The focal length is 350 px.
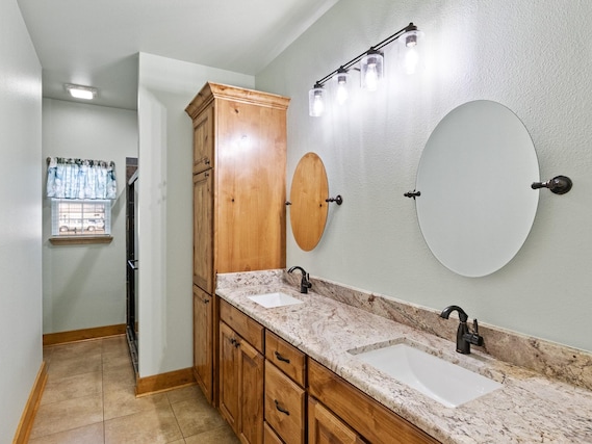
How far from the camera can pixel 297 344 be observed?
1.37 meters

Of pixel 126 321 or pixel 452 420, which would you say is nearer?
pixel 452 420

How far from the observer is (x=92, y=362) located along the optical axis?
10.8ft

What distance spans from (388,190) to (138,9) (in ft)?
6.35

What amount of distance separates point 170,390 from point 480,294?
2507mm

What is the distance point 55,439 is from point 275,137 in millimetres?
2466

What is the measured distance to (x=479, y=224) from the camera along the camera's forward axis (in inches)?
52.8

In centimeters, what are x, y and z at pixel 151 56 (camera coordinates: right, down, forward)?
(-119, -136, 280)

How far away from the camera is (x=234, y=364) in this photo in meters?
2.04

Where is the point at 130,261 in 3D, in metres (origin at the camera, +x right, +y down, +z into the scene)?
(-1.72, 0.41, 3.53)

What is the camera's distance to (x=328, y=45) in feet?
7.17

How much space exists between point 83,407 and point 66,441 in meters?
0.41

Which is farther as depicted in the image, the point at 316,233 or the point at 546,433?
the point at 316,233

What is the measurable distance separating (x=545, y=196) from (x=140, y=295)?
2699 mm

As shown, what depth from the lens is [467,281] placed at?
4.50 ft

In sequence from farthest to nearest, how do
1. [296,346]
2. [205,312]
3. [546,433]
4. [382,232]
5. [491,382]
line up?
[205,312] → [382,232] → [296,346] → [491,382] → [546,433]

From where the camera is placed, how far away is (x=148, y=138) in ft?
9.12

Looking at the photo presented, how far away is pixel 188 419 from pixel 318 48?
267 centimetres

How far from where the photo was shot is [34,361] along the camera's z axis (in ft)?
8.49

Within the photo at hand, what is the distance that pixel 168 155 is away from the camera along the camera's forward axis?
2.86 meters

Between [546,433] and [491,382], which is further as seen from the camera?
[491,382]

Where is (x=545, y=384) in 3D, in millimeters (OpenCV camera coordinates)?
(732, 477, 1041)

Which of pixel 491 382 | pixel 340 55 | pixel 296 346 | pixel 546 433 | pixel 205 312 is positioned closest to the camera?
pixel 546 433
